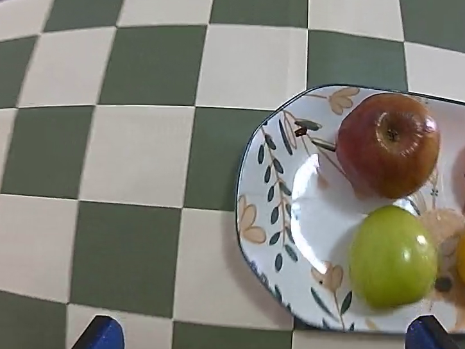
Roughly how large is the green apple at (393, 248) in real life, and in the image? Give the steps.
Real size: about 5.7 cm
Edges: (393, 205), (393, 306)
Size in the image = 306 - 205 = 101 px
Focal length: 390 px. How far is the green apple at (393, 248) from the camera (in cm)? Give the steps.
Distance from the camera = focal length * real size / size in the image = 390 * 5.7 / 101 = 22.0 cm
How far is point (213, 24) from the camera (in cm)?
28.8
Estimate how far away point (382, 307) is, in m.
0.21
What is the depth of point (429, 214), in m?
0.25
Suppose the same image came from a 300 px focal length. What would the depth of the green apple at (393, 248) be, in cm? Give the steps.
Distance from the camera = focal length * real size / size in the image = 300 * 5.7 / 101 = 16.9 cm
